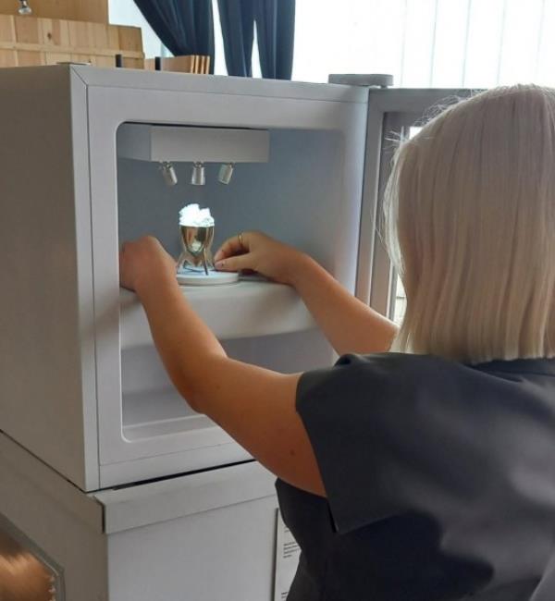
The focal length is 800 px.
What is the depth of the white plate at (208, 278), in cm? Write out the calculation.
Edge pixels: (176, 277), (239, 278)
Real size ≈ 8.9 cm
Apparent size = √((239 - 176)² + (278 - 277)²) = 63 px
Distance = focal length × real size / apparent size = 800 × 8.9 / 63 = 113.0 cm
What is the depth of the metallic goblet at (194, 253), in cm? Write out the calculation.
Edge pixels: (206, 227), (206, 274)
Real size ≈ 6.8 cm
Apparent size = 274 - 227 = 47 px
Distance = focal length × real size / apparent size = 800 × 6.8 / 47 = 115.7 cm
